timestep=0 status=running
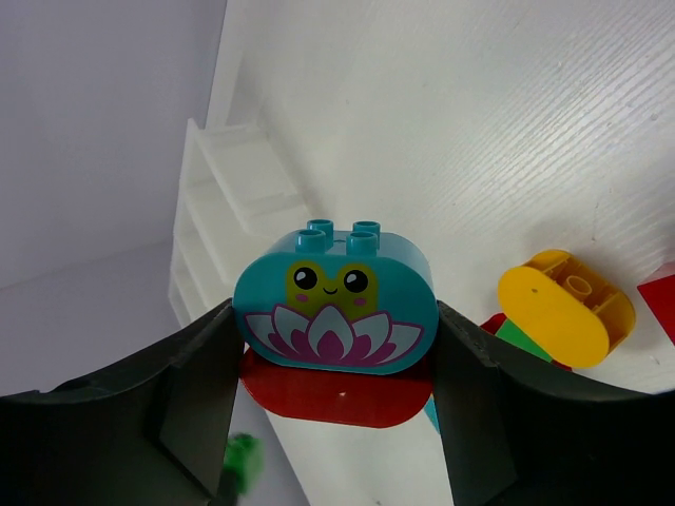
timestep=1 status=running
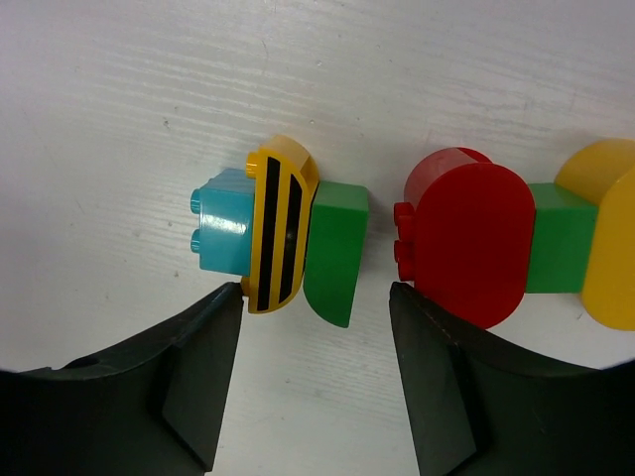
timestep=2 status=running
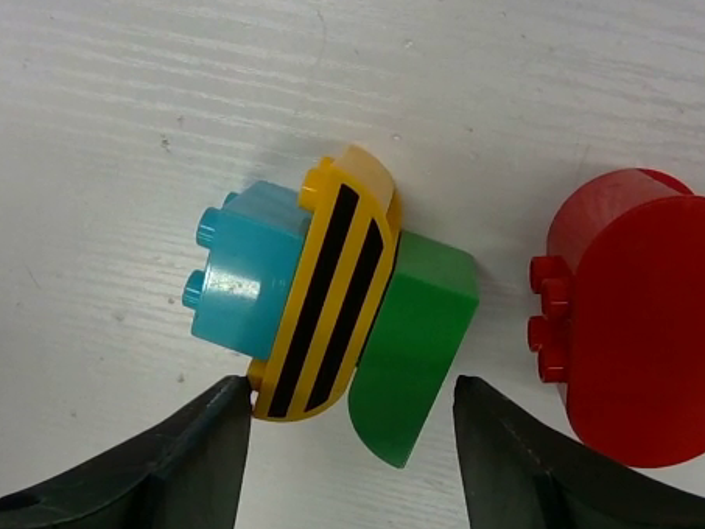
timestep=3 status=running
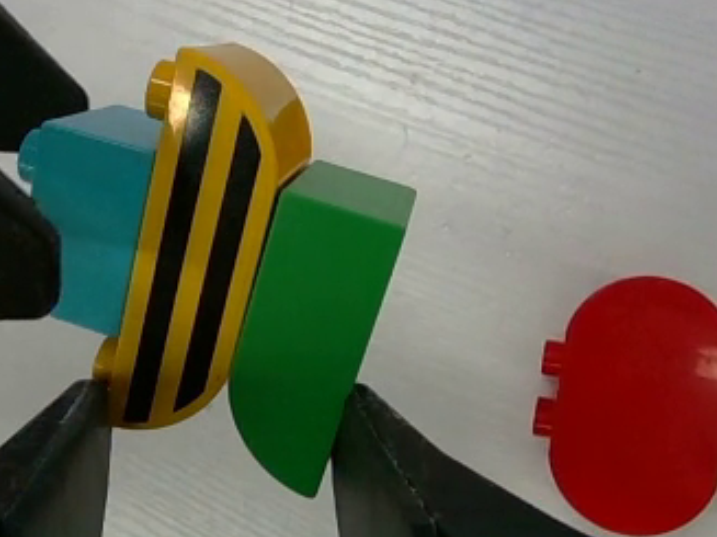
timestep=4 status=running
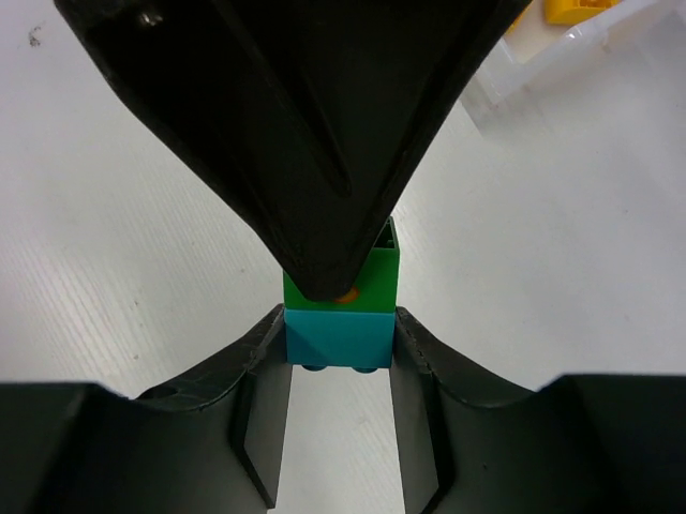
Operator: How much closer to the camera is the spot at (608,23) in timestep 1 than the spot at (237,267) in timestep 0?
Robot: 35.6 centimetres
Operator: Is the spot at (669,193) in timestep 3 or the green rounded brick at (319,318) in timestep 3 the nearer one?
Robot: the green rounded brick at (319,318) in timestep 3
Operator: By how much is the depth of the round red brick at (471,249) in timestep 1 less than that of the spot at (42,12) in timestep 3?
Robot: 16.9 centimetres
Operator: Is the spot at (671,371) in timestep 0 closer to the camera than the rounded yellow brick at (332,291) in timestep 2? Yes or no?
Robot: no
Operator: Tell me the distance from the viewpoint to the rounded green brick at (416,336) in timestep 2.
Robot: 13.1 centimetres
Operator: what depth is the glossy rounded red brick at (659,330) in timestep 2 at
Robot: 12.5 centimetres
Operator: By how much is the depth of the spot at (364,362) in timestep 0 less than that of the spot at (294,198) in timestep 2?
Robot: 2.5 centimetres
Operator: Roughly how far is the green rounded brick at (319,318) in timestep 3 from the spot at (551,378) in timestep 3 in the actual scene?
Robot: 14.1 centimetres
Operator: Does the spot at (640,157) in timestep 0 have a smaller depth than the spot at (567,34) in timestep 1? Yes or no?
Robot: no
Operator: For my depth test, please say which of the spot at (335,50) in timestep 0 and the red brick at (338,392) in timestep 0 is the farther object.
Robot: the spot at (335,50) in timestep 0
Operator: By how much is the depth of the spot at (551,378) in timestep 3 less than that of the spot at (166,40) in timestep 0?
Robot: 23.5 centimetres
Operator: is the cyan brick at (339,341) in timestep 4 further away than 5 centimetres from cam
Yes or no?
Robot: yes
